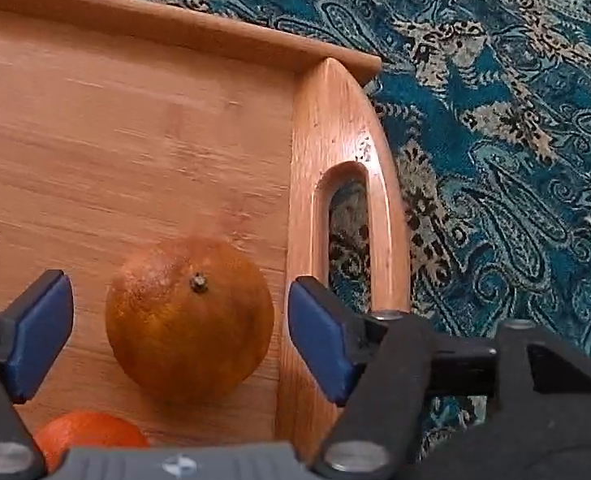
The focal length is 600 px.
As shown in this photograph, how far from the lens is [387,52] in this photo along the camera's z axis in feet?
1.161

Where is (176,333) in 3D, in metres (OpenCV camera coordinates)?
(-0.033, 0.027, 0.169)

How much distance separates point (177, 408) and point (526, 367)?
139mm

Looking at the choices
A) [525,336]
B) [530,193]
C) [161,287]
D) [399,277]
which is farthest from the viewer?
[530,193]

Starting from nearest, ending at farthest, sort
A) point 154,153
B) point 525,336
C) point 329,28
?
point 525,336 → point 154,153 → point 329,28

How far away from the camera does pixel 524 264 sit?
0.929 ft

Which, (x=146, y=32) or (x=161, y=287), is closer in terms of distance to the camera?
(x=161, y=287)

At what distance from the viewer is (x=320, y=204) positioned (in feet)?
0.835

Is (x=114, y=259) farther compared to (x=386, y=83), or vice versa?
(x=386, y=83)

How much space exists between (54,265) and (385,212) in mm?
124

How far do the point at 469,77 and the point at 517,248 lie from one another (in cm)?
12.4

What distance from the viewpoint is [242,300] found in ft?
0.582

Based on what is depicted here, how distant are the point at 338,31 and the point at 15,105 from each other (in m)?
0.201

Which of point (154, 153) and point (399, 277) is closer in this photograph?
point (399, 277)

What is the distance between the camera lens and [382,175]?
9.41 inches

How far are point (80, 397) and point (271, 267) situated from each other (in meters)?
0.089

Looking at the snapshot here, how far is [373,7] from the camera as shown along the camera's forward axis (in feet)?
1.260

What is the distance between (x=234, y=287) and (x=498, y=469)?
4.88 inches

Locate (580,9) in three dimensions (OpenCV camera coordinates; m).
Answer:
(0.275, -0.197, 0.491)

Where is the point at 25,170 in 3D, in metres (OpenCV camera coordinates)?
(-0.108, -0.026, 0.226)

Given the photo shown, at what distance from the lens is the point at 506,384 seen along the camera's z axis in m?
0.081

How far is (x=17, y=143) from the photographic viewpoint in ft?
0.762

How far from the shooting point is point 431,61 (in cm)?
35.3
